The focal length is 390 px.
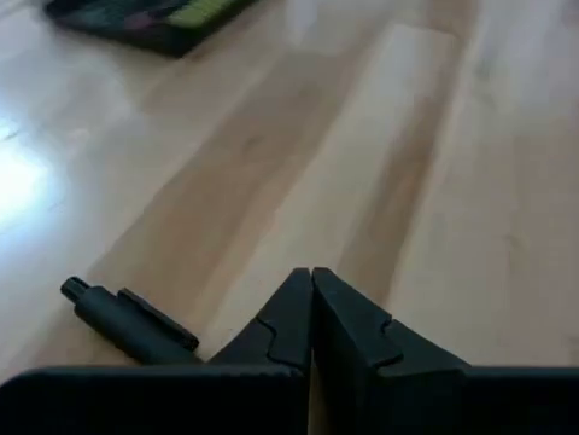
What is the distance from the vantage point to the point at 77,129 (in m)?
0.172

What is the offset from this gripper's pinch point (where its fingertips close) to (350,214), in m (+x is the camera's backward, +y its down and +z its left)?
(-0.033, -0.021, -0.014)

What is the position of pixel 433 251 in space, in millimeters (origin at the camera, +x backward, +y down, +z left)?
(-132, 12, -48)

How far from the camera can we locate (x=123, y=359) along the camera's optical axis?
10.8 cm

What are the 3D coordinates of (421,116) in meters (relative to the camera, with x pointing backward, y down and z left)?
(-0.178, -0.045, -0.059)

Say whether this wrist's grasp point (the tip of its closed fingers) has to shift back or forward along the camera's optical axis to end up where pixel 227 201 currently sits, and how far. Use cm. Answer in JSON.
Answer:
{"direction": "forward", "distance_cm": 3.6}

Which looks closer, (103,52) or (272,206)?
(272,206)

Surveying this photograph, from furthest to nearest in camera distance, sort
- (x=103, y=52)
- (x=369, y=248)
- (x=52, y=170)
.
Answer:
(x=103, y=52), (x=52, y=170), (x=369, y=248)

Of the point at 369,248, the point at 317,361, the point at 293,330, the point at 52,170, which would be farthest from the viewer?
the point at 52,170

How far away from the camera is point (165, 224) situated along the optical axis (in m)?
0.139

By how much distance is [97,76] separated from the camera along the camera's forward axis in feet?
0.650

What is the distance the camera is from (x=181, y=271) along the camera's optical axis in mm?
127

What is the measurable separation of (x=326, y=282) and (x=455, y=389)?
0.187 ft

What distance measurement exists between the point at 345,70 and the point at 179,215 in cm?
11.7

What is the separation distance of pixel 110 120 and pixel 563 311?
0.189 m

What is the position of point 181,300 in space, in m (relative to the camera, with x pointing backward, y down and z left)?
(-0.120, 0.026, 0.034)

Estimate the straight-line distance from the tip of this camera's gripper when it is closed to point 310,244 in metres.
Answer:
0.027

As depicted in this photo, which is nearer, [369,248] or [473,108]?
[369,248]

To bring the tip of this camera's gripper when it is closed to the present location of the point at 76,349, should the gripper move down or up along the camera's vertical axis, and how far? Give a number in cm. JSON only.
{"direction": "down", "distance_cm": 1.8}

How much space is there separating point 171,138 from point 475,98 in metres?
0.142

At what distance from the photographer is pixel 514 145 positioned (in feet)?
0.542

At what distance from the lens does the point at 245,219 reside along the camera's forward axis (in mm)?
141

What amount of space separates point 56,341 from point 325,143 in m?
0.120

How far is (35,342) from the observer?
0.111 m

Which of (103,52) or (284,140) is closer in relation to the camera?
(284,140)

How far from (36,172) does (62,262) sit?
0.164 feet

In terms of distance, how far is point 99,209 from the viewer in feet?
0.470
